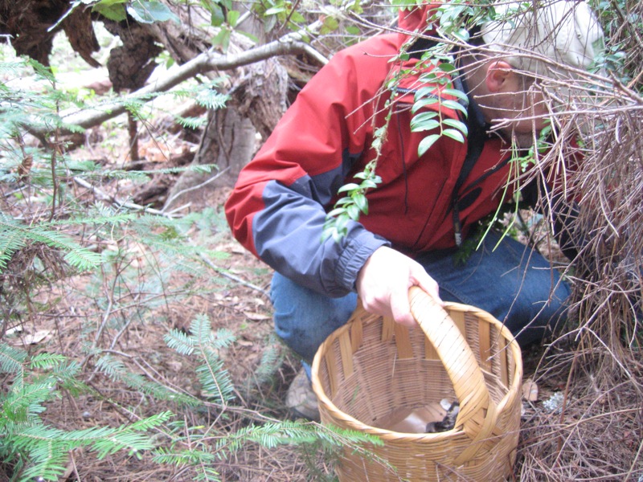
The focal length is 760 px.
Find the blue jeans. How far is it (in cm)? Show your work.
Position in the image: (458, 280)
Opposite edges: (275, 314), (564, 283)
Size in pixels = sqrt((564 - 275)^2 + (314 - 283)^2) = 291 px
True size ≈ 65.6 cm
Distance = focal length * true size / size in pixels = 760 * 65.6 / 291 = 171.3 cm
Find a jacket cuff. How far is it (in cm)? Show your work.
Position in the image: (357, 258)
Opposite edges: (338, 284), (373, 234)
Size in pixels = sqrt((373 - 338)^2 + (284 - 234)^2) = 61 px
True size ≈ 10.5 cm
Distance = focal length * true size / size in pixels = 760 * 10.5 / 61 = 130.8 cm
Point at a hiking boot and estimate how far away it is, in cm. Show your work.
Position in the image: (302, 398)
Opposite edges: (299, 370), (309, 419)
Size in pixels = sqrt((309 - 299)^2 + (419 - 370)^2) = 50 px
True size ≈ 10.9 cm
Distance = focal length * true size / size in pixels = 760 * 10.9 / 50 = 165.7 cm
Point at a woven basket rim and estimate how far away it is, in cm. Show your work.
Position in the image: (404, 435)
Opposite edges: (321, 402), (520, 354)
Size in pixels = sqrt((520 - 321)^2 + (402 - 354)^2) = 205 px
True size ≈ 33.9 cm
Distance = focal length * true size / size in pixels = 760 * 33.9 / 205 = 125.7 cm
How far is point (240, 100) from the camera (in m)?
2.047
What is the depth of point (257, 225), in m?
1.406
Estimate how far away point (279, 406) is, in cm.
165.3
